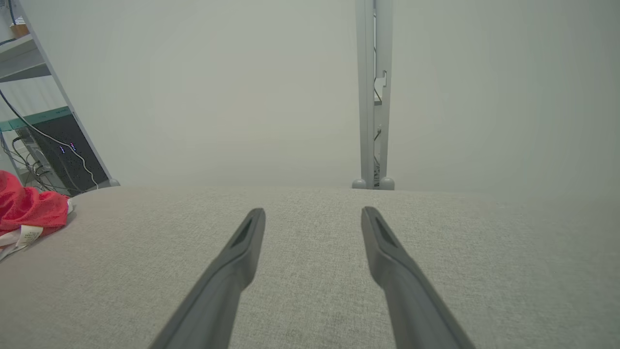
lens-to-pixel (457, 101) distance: 50.7 cm
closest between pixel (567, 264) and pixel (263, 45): pixel (567, 264)
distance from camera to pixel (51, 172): 140.7 cm
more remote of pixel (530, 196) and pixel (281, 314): pixel (530, 196)
